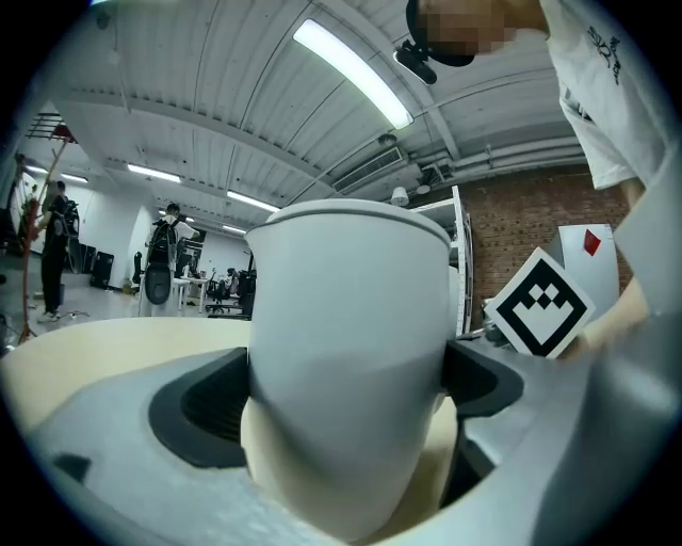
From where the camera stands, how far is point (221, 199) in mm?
3453

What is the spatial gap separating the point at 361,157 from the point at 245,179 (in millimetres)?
2404

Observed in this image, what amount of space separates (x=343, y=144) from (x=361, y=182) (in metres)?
0.665

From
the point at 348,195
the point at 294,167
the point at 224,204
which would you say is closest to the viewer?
the point at 294,167

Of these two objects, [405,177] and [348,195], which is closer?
[405,177]

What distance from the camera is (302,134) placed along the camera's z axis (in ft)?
5.841

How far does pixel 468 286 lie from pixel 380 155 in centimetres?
192.1

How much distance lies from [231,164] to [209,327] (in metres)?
3.246

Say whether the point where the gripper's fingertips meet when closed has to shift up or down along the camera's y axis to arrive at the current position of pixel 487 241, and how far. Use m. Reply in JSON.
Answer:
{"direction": "up", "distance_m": 0.403}

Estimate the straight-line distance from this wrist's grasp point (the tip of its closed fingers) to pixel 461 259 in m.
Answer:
1.430

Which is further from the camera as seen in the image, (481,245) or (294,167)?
(294,167)

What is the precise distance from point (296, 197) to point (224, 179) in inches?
66.24

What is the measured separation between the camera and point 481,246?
1.558 metres

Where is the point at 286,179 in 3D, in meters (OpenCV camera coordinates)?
(-1.137, -1.795, 2.805)

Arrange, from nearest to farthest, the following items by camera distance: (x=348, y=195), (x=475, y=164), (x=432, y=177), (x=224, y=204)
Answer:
(x=475, y=164)
(x=432, y=177)
(x=348, y=195)
(x=224, y=204)

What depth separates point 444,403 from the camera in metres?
0.235

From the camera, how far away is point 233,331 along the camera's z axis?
1.796 feet

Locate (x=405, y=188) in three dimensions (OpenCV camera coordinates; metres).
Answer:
(0.945, -1.282, 2.237)

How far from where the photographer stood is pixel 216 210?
4.026 meters

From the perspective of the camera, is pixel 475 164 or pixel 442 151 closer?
pixel 475 164

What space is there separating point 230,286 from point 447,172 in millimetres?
4906

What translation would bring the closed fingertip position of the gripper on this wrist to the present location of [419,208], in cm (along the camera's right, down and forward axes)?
(77.9, -71.1, 142.6)

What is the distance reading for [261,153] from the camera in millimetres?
1874

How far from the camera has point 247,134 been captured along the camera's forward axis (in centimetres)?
166.3

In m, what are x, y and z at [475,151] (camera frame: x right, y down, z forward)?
(1.797, -1.632, 1.519)

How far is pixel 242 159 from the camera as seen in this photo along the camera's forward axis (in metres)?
2.208

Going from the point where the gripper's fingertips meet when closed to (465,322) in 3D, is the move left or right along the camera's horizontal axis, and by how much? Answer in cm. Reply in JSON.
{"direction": "right", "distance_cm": 126.7}
